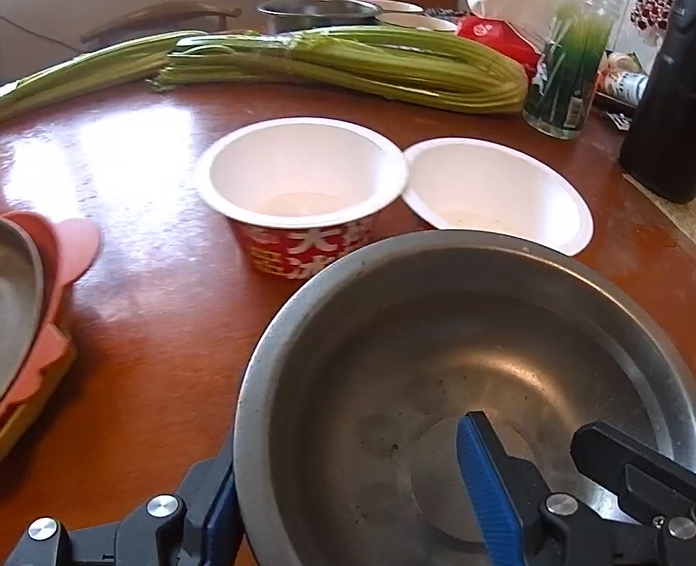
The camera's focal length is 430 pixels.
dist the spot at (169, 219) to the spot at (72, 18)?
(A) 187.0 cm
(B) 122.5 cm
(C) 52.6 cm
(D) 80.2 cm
B
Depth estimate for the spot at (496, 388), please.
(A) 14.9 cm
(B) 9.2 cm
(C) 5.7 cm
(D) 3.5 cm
A
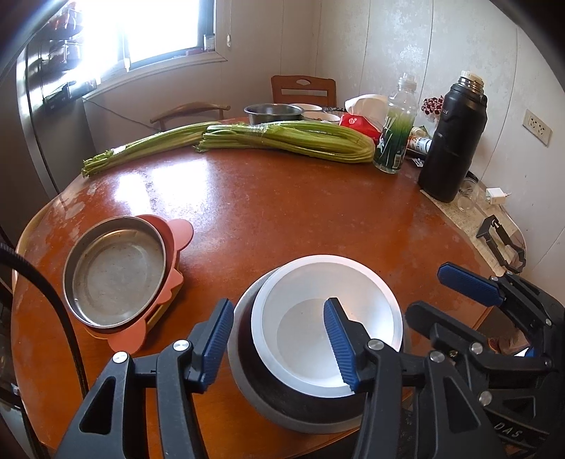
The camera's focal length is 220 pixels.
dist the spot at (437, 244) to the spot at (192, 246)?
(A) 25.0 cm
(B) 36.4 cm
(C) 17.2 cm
B
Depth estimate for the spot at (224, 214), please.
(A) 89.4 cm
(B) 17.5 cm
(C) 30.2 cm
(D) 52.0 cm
C
